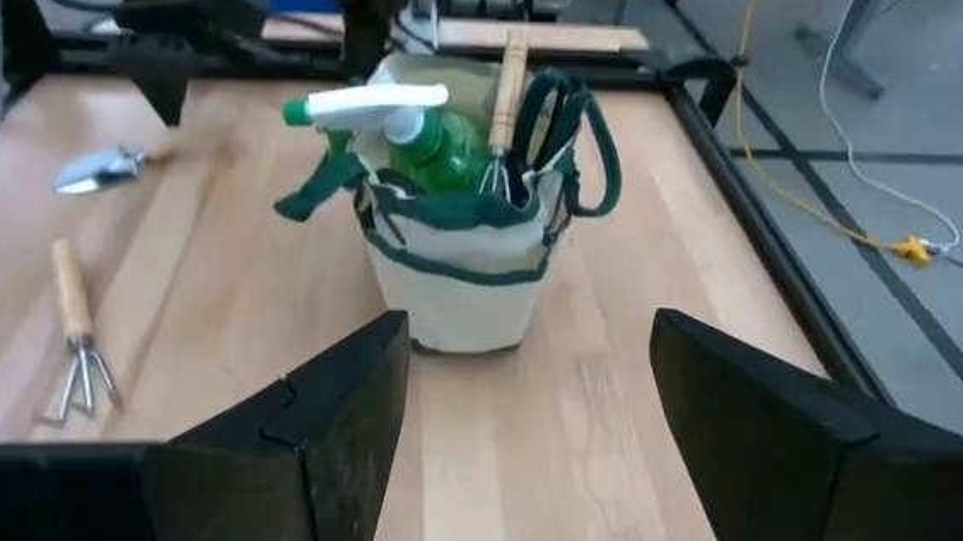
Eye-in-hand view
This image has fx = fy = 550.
For the fingertips to be even with the gardening bag located at <463, 260>, the arm must advance 19.4 centimeters.
The left/right displacement of the gardening bag located at <463, 260> relative to the tool tip is 1.7 centimeters left.
